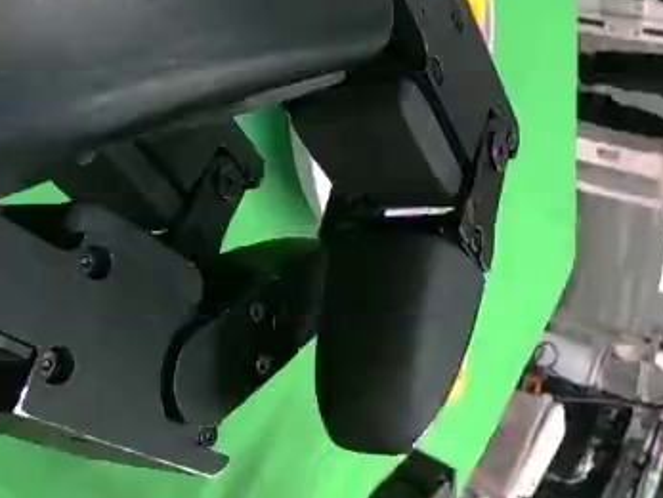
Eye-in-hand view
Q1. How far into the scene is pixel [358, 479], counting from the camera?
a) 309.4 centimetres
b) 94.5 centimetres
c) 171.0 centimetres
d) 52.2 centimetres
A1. d

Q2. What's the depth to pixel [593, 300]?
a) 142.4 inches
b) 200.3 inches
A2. a

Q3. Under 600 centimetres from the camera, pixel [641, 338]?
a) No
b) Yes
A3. b

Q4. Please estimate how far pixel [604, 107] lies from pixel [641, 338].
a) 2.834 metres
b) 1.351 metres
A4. b

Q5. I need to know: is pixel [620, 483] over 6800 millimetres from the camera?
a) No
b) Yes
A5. a

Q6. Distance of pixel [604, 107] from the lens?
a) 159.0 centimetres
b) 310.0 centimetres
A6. a

